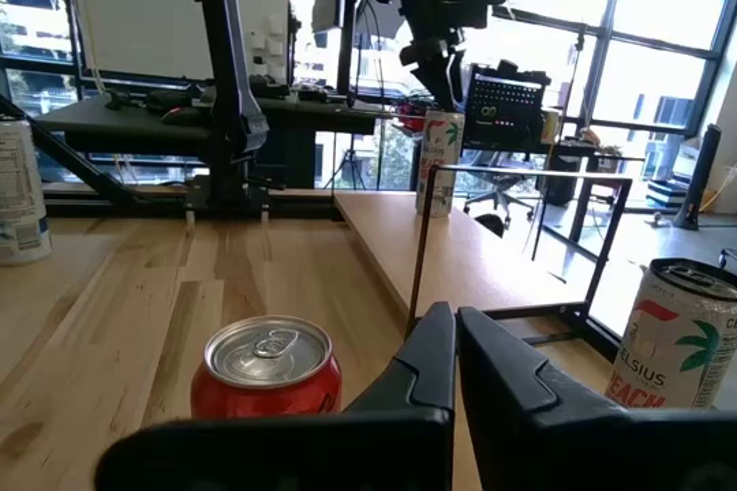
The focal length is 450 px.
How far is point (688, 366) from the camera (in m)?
0.240
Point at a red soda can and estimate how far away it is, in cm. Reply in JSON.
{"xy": [268, 368], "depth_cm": 18.3}
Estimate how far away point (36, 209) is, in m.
0.474
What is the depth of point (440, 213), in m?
0.695
